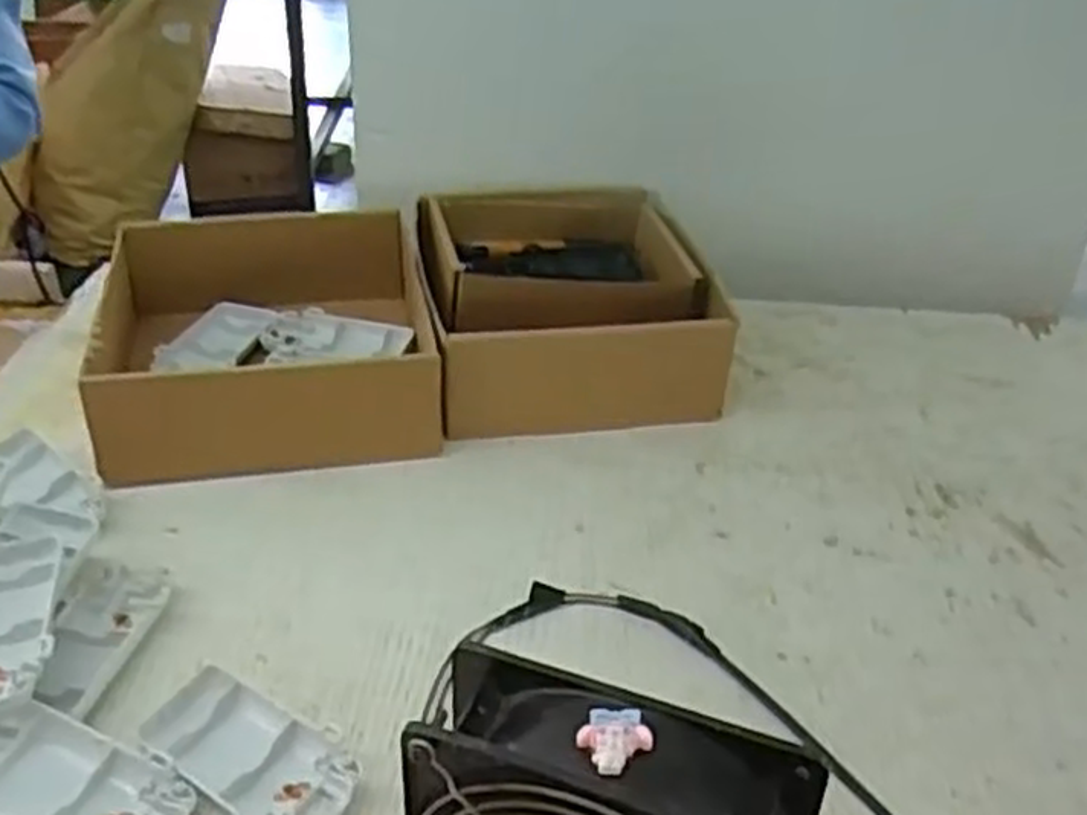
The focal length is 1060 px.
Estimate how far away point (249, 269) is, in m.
0.624
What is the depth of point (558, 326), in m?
0.667
